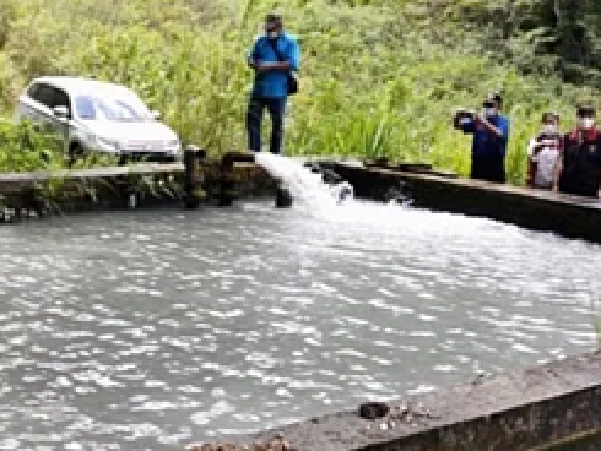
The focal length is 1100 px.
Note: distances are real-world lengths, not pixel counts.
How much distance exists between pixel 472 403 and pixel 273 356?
173 centimetres

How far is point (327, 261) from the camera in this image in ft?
26.3

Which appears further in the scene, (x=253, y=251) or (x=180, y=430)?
(x=253, y=251)

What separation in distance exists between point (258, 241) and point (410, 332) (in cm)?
272

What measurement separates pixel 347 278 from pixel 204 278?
95 cm

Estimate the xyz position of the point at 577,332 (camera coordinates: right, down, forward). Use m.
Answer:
(1.50, 0.58, 6.38)

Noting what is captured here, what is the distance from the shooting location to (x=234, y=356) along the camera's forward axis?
540 cm

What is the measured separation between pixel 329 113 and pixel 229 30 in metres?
3.83

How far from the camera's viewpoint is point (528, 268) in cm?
818

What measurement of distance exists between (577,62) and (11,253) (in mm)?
20160

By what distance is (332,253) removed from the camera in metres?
8.30

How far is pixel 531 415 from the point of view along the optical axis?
396 centimetres

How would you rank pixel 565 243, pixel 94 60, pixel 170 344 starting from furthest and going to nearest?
pixel 94 60 > pixel 565 243 > pixel 170 344

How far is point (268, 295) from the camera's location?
6789 millimetres

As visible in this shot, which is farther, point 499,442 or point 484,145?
point 484,145

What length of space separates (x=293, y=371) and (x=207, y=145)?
812 cm

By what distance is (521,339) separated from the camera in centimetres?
613

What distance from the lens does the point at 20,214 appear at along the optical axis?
8.84m

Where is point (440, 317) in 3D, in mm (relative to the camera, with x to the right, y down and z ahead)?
(782, 521, 6503)

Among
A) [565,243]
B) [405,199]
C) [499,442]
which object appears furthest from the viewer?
[405,199]

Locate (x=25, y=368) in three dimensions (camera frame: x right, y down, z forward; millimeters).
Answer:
(-1250, 658, 4938)

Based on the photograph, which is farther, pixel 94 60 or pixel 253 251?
pixel 94 60

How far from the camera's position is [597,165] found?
1003 cm
